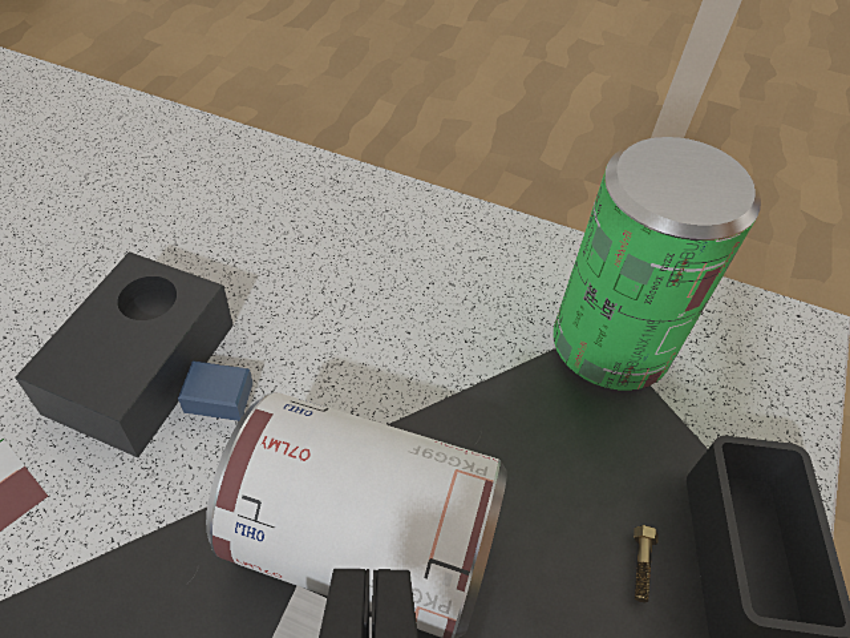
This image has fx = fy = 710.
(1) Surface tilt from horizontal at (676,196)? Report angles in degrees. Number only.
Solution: 0
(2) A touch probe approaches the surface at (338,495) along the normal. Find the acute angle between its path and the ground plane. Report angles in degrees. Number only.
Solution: 71
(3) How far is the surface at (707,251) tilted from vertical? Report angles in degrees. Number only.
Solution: 0
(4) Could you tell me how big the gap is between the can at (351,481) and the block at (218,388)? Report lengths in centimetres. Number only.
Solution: 2.9
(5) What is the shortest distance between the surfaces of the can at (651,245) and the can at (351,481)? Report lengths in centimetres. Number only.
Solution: 9.2
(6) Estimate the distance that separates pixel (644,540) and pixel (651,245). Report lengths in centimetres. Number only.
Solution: 13.5
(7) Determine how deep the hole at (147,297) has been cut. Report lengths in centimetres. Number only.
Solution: 1.3
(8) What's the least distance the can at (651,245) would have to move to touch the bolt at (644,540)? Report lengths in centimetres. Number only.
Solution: 7.6
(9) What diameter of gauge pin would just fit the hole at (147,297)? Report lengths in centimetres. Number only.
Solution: 3.1
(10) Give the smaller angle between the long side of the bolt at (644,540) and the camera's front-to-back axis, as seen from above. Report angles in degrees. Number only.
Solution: 10
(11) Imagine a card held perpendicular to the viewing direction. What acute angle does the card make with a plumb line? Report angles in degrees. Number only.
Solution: 51
